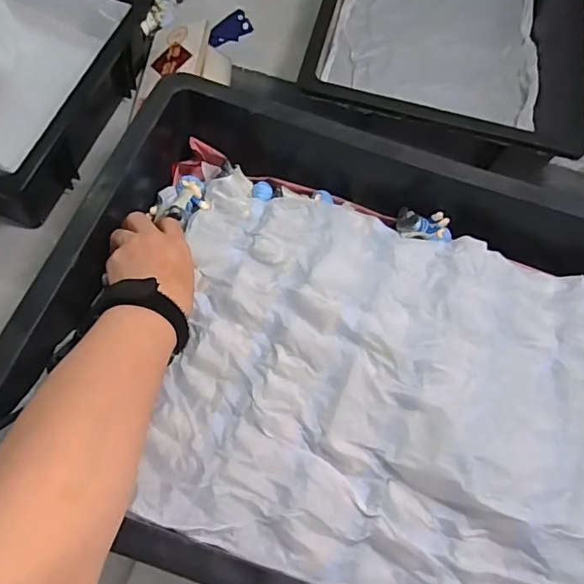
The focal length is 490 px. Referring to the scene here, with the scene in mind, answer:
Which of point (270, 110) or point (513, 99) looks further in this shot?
point (513, 99)

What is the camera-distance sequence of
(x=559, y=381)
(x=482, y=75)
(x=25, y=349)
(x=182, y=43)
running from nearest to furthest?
(x=25, y=349) < (x=559, y=381) < (x=182, y=43) < (x=482, y=75)

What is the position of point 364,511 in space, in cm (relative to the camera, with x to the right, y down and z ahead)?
(5.6, 17.4, 38.2)

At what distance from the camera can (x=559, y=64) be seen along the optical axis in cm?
64.4

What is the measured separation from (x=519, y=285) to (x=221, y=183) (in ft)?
1.004

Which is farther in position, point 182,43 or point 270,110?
point 182,43

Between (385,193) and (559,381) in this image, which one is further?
(385,193)

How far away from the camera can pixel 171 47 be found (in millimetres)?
617

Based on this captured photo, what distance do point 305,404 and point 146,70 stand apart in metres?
0.465

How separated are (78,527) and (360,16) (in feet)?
2.370

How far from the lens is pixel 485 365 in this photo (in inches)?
17.12

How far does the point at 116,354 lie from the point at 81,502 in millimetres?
86

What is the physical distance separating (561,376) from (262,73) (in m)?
0.502

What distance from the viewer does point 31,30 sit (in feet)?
1.998

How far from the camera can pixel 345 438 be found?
0.403 m

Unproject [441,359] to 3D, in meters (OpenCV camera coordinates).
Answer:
(0.127, 0.059, 0.426)

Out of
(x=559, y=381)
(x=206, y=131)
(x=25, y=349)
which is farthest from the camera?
(x=206, y=131)

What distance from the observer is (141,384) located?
0.272 meters

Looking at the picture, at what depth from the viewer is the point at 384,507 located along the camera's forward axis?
0.383 m

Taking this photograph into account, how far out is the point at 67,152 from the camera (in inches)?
19.95

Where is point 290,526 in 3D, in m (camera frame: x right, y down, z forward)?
(-0.002, 0.177, 0.358)

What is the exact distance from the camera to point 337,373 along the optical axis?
0.429 metres

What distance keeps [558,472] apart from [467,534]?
8.7cm
